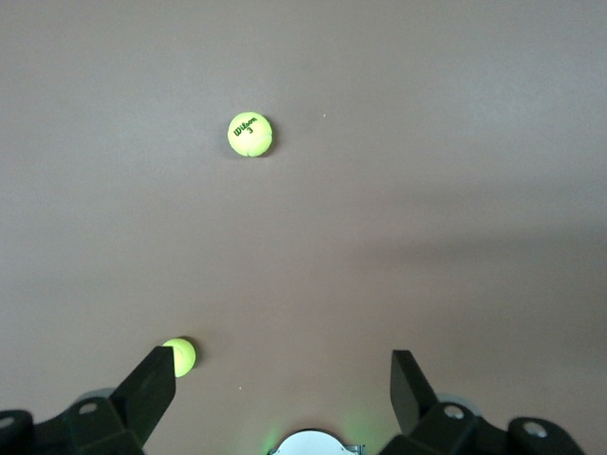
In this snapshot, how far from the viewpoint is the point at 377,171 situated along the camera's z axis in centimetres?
62.3

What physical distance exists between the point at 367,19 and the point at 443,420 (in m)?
0.613

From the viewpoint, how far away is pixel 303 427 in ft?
2.413

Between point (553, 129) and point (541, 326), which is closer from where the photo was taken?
point (553, 129)

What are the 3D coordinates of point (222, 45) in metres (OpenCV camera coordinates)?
(-0.136, -0.302, 0.590)

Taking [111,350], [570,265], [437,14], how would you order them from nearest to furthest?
1. [437,14]
2. [570,265]
3. [111,350]

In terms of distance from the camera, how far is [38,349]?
720mm

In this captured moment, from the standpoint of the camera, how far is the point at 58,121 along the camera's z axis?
0.626m

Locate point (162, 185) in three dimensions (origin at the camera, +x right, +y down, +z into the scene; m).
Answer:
(-0.252, -0.081, 0.642)

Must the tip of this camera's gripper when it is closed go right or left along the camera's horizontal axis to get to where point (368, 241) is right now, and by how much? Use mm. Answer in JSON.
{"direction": "right", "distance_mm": 119}

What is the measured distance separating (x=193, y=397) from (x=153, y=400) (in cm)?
68.0

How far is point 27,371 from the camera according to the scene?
2.398 ft

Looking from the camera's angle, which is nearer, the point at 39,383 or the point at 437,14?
the point at 437,14

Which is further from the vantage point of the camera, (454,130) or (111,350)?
(111,350)

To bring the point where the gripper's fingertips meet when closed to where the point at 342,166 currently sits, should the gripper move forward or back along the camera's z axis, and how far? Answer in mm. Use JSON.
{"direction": "forward", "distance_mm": 459}

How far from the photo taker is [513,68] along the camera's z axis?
1.905 feet

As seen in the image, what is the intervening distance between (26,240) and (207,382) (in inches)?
16.96

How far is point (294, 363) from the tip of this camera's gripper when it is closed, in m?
0.573

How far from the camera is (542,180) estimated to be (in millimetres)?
615

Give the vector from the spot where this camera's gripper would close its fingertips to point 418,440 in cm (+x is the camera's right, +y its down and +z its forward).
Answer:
(3.7, -1.2, -7.6)

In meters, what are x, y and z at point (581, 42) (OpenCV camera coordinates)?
(0.429, -0.295, 0.569)

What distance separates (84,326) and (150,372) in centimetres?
70.1

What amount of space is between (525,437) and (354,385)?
0.665m

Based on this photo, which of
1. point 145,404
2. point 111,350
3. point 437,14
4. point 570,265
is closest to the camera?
point 145,404

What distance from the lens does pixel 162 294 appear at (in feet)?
2.249

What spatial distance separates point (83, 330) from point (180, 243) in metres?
0.270

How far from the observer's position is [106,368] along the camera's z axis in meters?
0.723
